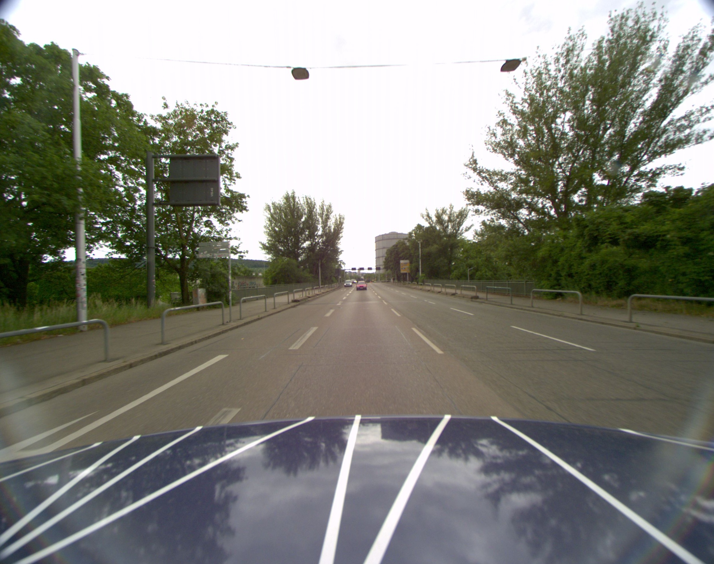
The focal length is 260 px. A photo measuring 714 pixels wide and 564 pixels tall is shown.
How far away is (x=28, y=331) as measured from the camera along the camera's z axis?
7.58m

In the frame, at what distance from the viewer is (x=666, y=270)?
409 inches

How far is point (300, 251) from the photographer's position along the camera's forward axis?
6082 cm

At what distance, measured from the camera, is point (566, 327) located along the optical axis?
8.54 meters

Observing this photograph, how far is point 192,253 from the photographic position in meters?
18.6

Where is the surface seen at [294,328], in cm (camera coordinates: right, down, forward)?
(-237, 175, 1005)

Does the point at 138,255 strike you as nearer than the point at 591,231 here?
No

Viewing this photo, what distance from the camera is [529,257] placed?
18196 mm

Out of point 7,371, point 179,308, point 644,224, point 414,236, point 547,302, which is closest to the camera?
point 7,371

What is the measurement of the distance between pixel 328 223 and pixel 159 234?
132ft

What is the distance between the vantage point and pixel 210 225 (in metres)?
20.6

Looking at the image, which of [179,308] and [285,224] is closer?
[179,308]

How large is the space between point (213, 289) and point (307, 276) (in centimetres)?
3283

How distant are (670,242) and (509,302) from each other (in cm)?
704

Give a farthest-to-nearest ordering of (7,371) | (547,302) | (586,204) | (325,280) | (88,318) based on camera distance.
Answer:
1. (325,280)
2. (586,204)
3. (547,302)
4. (88,318)
5. (7,371)

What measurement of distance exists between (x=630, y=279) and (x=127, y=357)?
19188 millimetres

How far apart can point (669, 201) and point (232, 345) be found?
17471 millimetres

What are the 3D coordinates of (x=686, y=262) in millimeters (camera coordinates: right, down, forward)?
(11744, -704, 9377)

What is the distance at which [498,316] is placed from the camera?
11.4 m

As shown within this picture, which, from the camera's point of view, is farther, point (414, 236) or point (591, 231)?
point (414, 236)

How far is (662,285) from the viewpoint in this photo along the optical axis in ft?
35.8

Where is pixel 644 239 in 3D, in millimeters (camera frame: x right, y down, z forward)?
(11056, -1638, 10113)

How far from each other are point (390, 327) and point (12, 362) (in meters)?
9.14
